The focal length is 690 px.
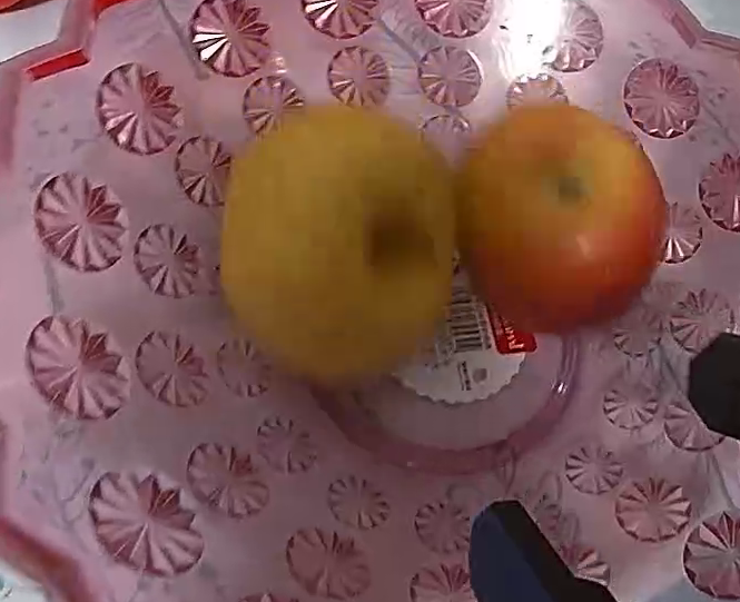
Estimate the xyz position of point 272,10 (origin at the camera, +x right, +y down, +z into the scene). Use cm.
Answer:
(-3.0, -10.1, 22.0)

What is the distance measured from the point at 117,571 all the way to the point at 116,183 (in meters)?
0.112

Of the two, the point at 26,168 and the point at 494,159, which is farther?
the point at 494,159

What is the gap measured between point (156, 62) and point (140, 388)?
104 millimetres

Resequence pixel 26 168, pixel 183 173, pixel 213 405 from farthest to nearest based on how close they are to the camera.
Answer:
pixel 183 173 > pixel 213 405 > pixel 26 168

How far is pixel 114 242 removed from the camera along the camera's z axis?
0.183 metres

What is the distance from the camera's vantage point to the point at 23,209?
0.527 feet

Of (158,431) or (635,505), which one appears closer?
(158,431)

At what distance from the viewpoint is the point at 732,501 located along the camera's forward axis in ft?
0.571

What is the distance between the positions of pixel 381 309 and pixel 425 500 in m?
0.059

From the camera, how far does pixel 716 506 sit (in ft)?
0.576

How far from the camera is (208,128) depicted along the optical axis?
0.213 metres

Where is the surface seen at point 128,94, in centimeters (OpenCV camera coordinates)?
(-7.1, -6.4, 19.3)

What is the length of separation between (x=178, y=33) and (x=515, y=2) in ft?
0.409

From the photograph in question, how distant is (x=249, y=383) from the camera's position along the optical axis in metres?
0.198

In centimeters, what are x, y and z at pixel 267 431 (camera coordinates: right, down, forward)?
(-2.9, 3.7, 19.0)

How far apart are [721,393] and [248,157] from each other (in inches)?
5.04

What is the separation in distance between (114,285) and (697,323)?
18.8cm

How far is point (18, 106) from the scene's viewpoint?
0.537ft

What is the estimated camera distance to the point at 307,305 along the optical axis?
0.174 metres

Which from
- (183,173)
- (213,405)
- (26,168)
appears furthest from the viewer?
(183,173)

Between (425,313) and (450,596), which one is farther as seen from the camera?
(425,313)

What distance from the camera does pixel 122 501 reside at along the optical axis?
0.469 feet
